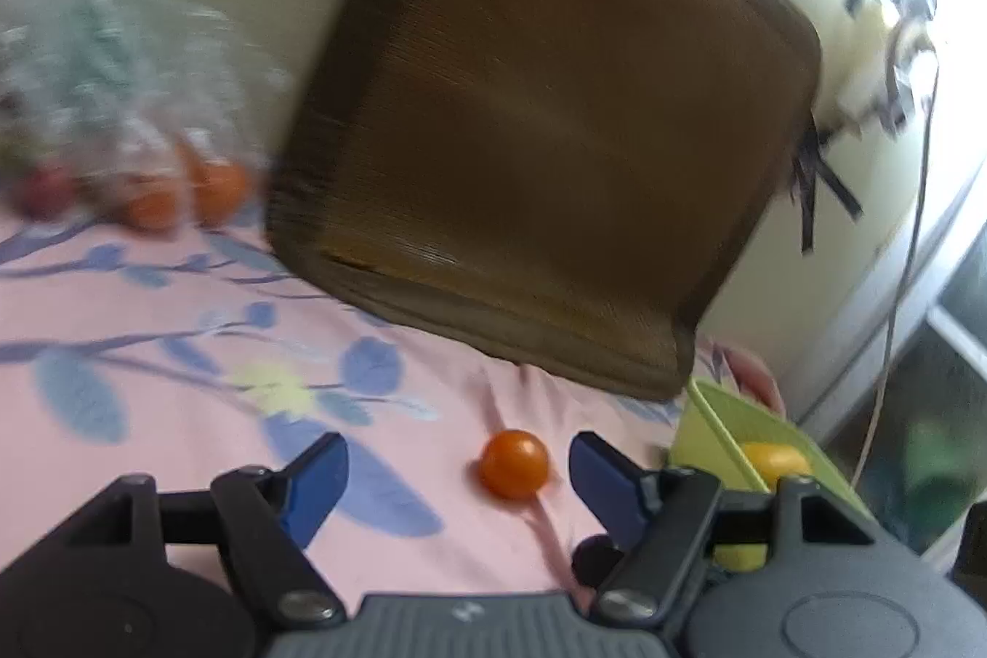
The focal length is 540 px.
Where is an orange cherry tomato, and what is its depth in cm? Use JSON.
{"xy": [514, 463], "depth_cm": 21.3}
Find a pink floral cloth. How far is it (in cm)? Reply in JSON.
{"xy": [90, 327], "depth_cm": 16.4}
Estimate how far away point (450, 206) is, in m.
0.356
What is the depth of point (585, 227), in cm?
39.0
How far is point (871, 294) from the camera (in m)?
0.557
